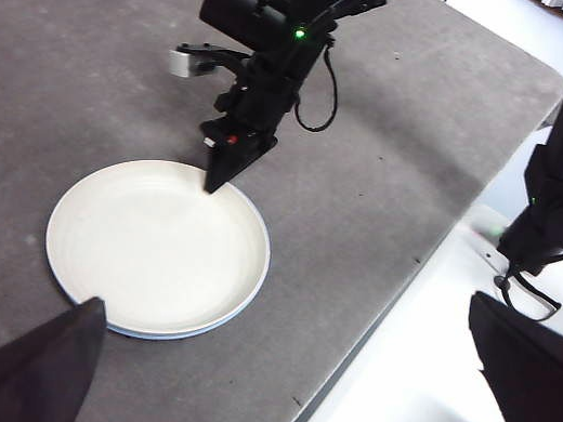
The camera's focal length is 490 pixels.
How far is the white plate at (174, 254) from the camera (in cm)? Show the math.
Actual span ≈ 20.9 cm
Edges: (47, 249), (269, 249)
Span in pixels = 269 - 47 = 222 px
Distance = focal length * actual span / span in pixels = 490 * 20.9 / 222 = 46.1 cm
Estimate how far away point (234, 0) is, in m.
0.42
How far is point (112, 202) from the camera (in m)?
0.52
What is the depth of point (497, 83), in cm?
88.2
